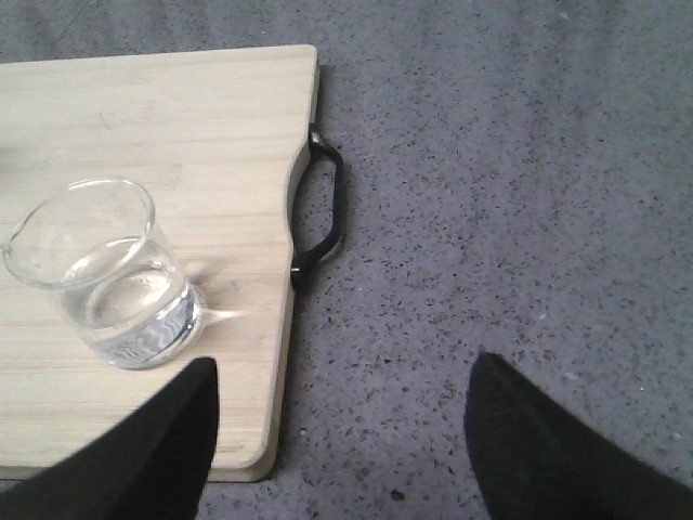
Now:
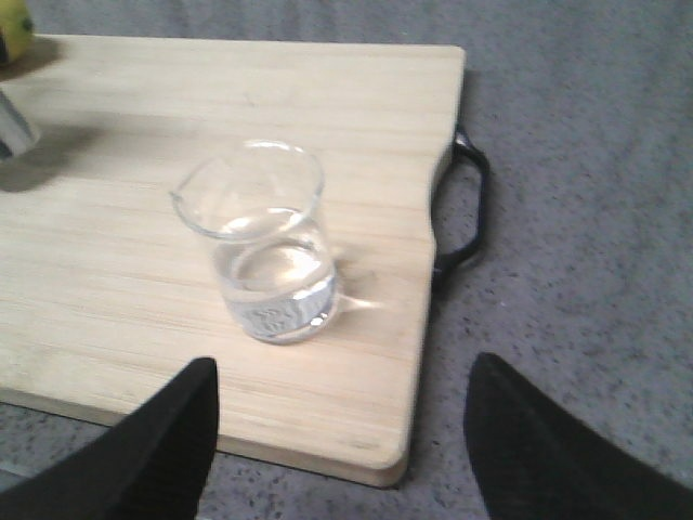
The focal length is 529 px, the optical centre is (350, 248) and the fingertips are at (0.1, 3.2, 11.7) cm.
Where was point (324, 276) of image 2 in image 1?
[178, 295]
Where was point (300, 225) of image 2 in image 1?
[143, 252]
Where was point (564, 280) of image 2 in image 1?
[413, 258]
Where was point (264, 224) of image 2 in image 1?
[108, 259]
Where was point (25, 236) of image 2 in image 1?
out of view
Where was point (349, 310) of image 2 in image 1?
[212, 323]
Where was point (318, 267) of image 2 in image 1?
[170, 287]
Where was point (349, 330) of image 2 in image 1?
[212, 343]
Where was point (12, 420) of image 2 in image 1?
out of view
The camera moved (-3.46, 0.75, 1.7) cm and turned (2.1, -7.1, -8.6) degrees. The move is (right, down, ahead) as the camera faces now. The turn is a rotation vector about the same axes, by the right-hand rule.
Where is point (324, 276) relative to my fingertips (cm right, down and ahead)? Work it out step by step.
In image 1: (178, 295)
Lens distortion: small
Corrected for the turn = (178, 295) rotated by (-2.1, 7.1, 8.6) degrees = (241, 292)
Disparity in x = 241 - 324 = -83 px
Pixels from centre = 241 - 350 = -109 px
Depth = (focal length × move right - pixels from centre × move ahead) / disparity = (529 × (-3.46) - (-109) × 1.7) / (-83) = (-1830.34 - (-185.3)) / (-83) = -1645.04 / (-83) = 19.8 cm
Right of the camera = (x - centre x) × depth / focal length = (324 - 350) × 19.8 / 529 = -1.0 cm
Down from the camera = (y - centre y) × depth / focal length = (276 - 248) × 19.8 / 529 = 1.0 cm
Offset = (right, down, depth) - fingertips = (-1.0, 1.0, 19.8) - (0.1, 3.2, 11.7) = (-1.1, -2.2, 8.1) cm
Between the fingers? no
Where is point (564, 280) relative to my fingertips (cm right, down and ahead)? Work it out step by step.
In image 1: (413, 258)
Lens distortion: small
Corrected for the turn = (413, 258) rotated by (-2.1, 7.1, 8.6) degrees = (477, 292)
Disparity in x = 477 - 564 = -87 px
Pixels from centre = 477 - 350 = 127 px
Depth = (focal length × move right - pixels from centre × move ahead) / disparity = (529 × (-3.46) - 127 × 1.7) / (-87) = (-1830.34 - 215.9) / (-87) = -2046.24 / (-87) = 23.5 cm
Right of the camera = (x - centre x) × depth / focal length = (564 - 350) × 23.5 / 529 = 9.5 cm
Down from the camera = (y - centre y) × depth / focal length = (280 - 248) × 23.5 / 529 = 1.4 cm
Offset = (right, down, depth) - fingertips = (9.5, 1.4, 23.5) - (0.1, 3.2, 11.7) = (9.4, -1.8, 11.8) cm
Between the fingers? no
